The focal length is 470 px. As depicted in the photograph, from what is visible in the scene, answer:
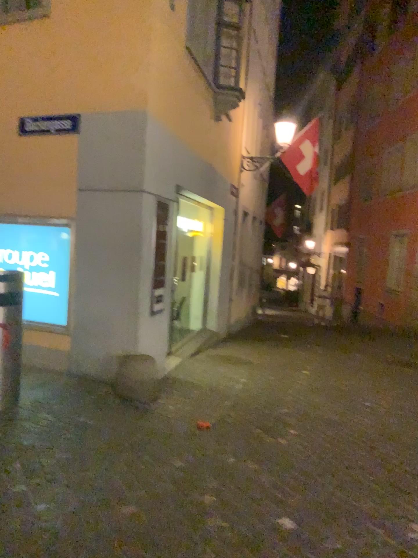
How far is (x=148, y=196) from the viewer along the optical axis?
4.84m

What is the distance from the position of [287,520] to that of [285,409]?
2.06 m

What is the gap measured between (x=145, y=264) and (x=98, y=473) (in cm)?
222

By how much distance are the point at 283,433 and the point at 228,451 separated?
685 millimetres

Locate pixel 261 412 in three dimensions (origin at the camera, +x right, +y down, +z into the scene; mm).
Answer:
(532, 1391, 4660)

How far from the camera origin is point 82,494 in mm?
2865

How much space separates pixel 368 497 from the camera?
3.09 meters

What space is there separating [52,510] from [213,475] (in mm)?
1092

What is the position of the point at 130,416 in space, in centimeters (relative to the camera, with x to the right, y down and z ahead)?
(-71, 130, 424)

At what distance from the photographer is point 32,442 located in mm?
3510

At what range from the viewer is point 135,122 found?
481cm

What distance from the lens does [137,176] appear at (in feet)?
15.8

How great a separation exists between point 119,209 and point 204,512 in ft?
10.2

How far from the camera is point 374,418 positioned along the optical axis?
15.4 ft

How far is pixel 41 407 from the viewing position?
13.7 ft

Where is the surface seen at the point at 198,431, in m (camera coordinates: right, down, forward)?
(-0.09, 1.38, 4.04)

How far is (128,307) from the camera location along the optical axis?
489cm
